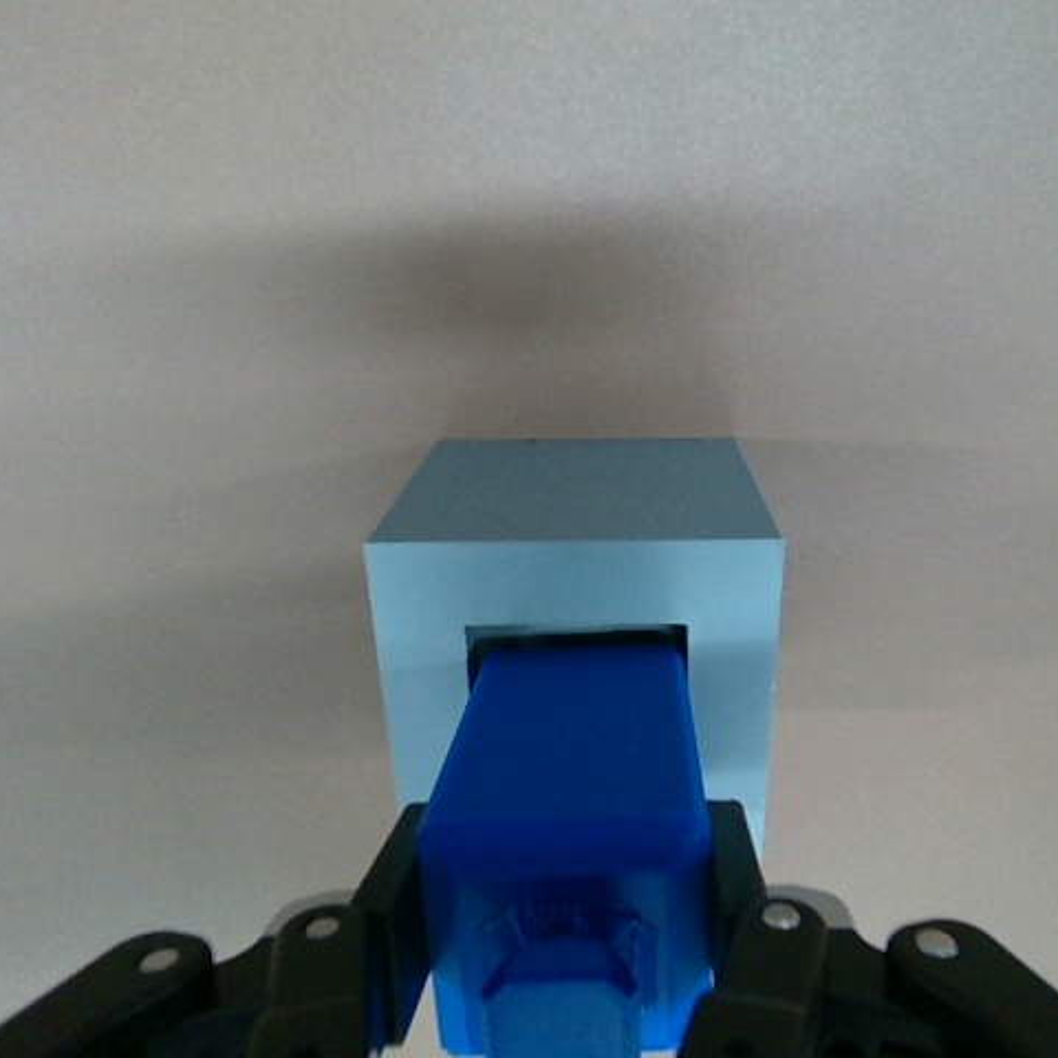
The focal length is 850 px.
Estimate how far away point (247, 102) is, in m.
0.221
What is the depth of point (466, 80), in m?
0.221
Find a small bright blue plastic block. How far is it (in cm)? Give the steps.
Pixel: (567, 832)
Edges: (419, 850), (708, 850)
Span in pixels = 708 - 419 = 289 px
Physical span ≈ 4.5 cm
Distance from the camera = focal length * physical span / span in pixels = 850 * 4.5 / 289 = 13.2 cm
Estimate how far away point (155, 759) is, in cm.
29.3
